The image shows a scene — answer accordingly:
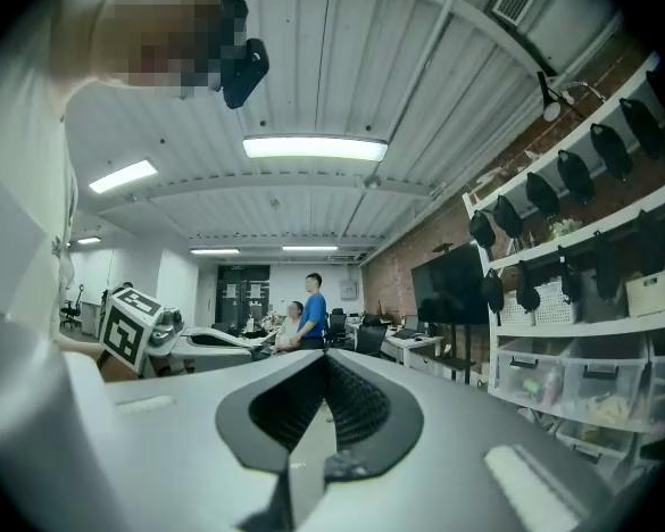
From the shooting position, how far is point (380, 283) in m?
4.143

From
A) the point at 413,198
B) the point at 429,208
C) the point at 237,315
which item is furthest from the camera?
the point at 237,315

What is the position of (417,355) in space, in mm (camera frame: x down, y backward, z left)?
(1470, -2492, -1414)

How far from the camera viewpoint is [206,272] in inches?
169.28

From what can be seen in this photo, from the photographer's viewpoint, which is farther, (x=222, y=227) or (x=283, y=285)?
(x=283, y=285)

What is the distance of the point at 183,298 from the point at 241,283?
5.199 ft

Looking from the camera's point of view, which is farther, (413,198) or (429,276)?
(413,198)

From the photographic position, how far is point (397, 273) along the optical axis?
3.319 m

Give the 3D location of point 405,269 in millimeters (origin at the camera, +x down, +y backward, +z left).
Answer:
(74, -3041, -1346)

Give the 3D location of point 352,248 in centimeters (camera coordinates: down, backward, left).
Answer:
(-46.7, -449.1, -54.3)

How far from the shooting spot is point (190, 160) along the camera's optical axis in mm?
1453

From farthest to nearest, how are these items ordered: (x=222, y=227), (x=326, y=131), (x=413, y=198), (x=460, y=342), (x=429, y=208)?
1. (x=222, y=227)
2. (x=413, y=198)
3. (x=429, y=208)
4. (x=460, y=342)
5. (x=326, y=131)

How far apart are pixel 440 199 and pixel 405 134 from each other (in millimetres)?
917

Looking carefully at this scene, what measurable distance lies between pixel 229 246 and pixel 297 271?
6.269 ft

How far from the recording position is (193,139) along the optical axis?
3.944 feet

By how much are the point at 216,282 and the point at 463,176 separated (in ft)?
18.962

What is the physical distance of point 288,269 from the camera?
15.383 feet

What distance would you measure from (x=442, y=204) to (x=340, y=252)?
109.71 inches

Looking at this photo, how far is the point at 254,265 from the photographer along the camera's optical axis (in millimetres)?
4574

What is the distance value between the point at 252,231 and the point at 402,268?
3181mm

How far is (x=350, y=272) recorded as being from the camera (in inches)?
193.83

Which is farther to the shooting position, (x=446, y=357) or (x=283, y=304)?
(x=283, y=304)

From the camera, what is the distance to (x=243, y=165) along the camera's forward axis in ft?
5.624
